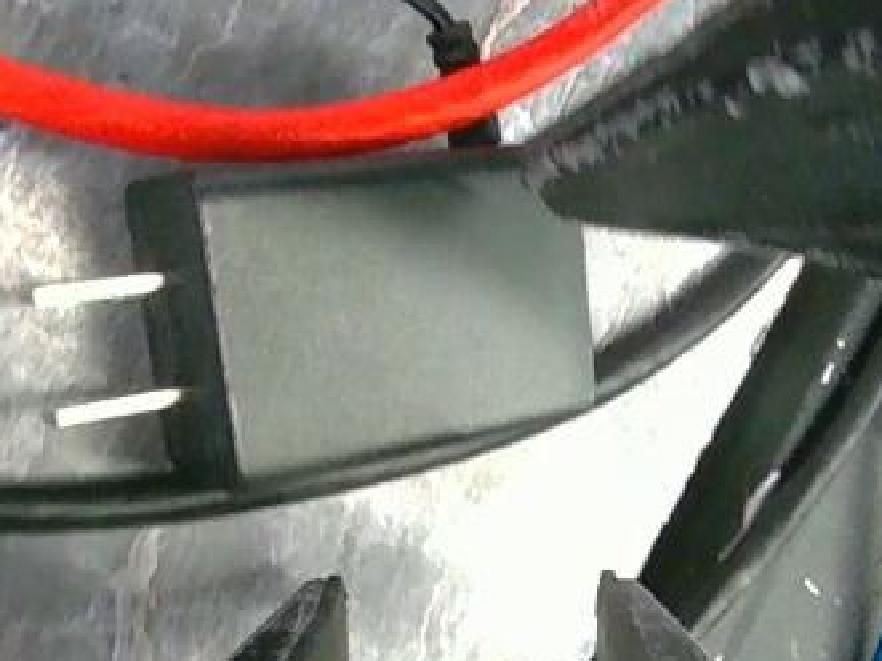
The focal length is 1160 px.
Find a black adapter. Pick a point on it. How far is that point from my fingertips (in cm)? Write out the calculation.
Where the fingertips would meet: pixel (471, 608), depth ≈ 14.9 cm
Black adapter: pixel (371, 329), depth ≈ 13.0 cm
Forward = object depth - fingertip depth = 13.0 - 14.9 = -1.9 cm
Right of the fingertips ≈ -1.1 cm
Down from the fingertips ≈ -3.4 cm
Straight-line distance = √(forward² + right² + down²) = √((-1.9)² + (-1.1)² + (-3.4)²) = 4.0 cm
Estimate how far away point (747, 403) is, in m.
0.200
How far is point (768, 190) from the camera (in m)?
0.108
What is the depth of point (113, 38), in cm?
13.3
